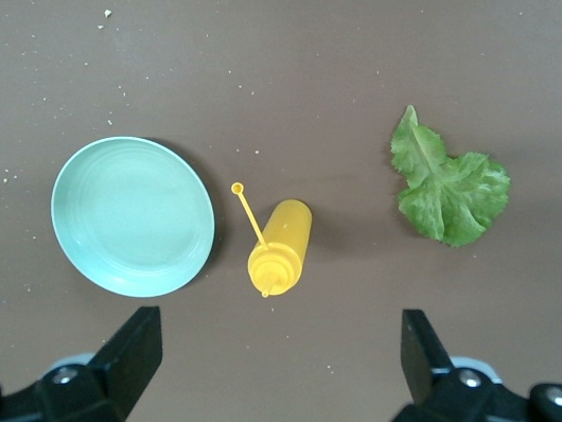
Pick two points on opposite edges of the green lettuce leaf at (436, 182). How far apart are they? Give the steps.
Physical size ≈ 14.5 cm
Endpoints: (390, 152), (494, 221)
Size in pixels = √((494 - 390)² + (221 - 152)²) = 125 px
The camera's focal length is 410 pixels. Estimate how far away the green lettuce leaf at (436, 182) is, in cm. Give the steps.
Distance = focal length · physical size / size in pixels = 410 · 14.5 / 125 = 47.6 cm
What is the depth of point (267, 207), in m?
0.493
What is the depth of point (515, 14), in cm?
43.0
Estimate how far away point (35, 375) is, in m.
0.566
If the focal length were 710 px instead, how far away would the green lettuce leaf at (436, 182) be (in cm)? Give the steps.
Distance = focal length · physical size / size in pixels = 710 · 14.5 / 125 = 82.4 cm
